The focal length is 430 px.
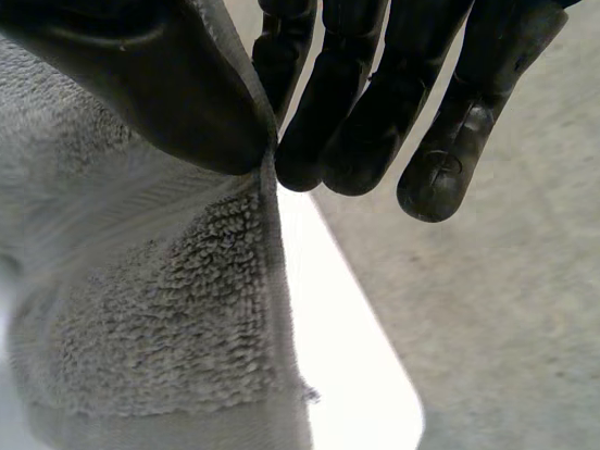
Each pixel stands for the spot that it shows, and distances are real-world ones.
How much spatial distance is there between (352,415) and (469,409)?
237 millimetres

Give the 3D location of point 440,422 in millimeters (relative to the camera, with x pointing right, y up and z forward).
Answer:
(229, -321, 691)

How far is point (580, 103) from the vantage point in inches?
20.90

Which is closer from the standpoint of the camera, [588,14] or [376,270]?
[588,14]

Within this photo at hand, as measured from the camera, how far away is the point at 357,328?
0.648 m

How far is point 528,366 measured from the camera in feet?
2.011

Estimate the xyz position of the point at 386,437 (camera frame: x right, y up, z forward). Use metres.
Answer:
(0.117, -0.288, 0.577)

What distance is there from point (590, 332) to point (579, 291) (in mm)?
57

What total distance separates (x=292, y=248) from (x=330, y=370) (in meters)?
0.172

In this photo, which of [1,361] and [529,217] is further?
[529,217]

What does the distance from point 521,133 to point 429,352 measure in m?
0.355

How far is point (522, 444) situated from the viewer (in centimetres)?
63.6

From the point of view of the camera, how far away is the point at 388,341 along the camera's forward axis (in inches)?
27.92

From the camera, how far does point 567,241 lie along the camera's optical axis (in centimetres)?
56.3

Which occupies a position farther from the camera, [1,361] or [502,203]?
[502,203]

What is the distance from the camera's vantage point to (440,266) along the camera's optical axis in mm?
649

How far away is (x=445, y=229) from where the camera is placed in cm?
63.7

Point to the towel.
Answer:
(139,328)
